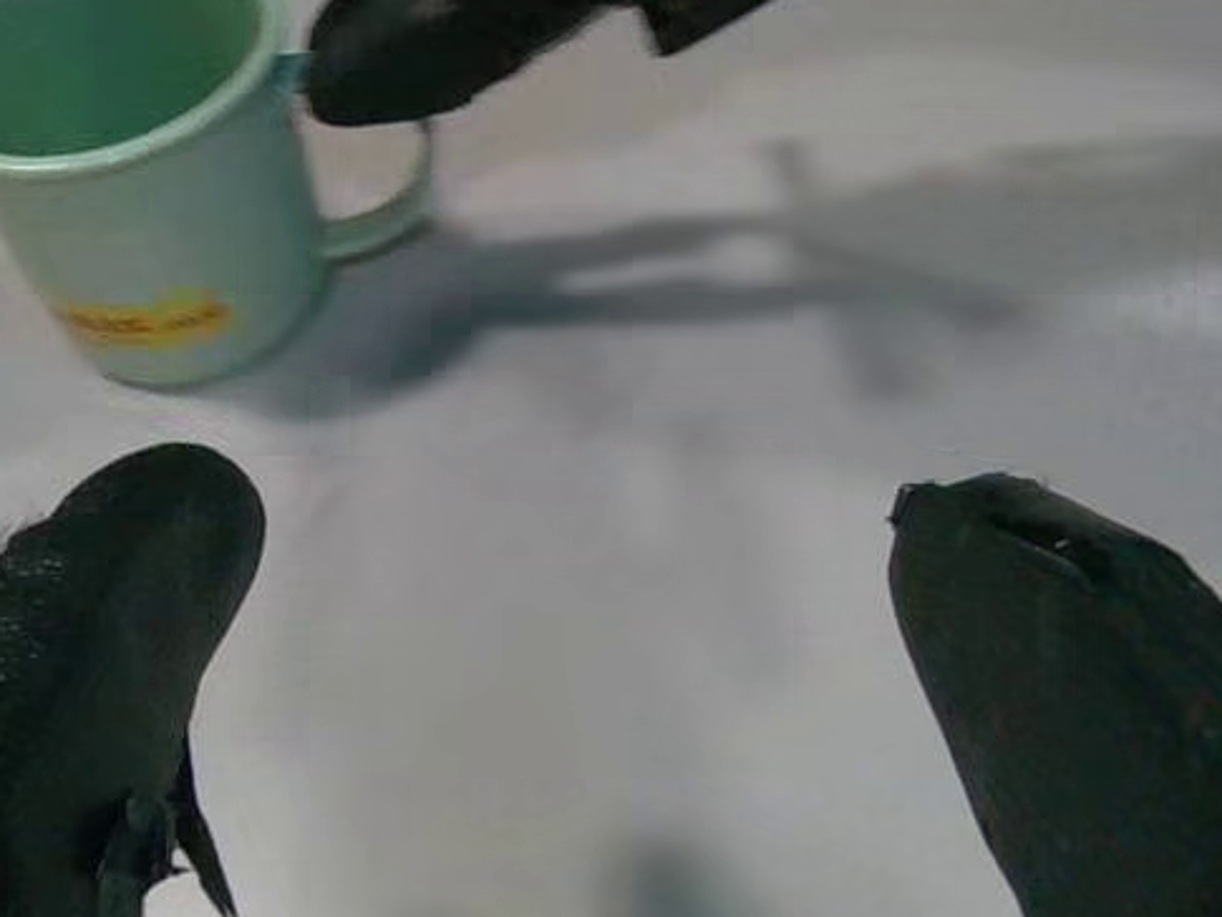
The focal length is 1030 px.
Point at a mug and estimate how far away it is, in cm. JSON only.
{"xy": [132, 152], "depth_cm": 21.5}
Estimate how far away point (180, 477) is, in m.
0.092
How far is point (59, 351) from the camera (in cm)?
28.3
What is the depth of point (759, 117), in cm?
32.5
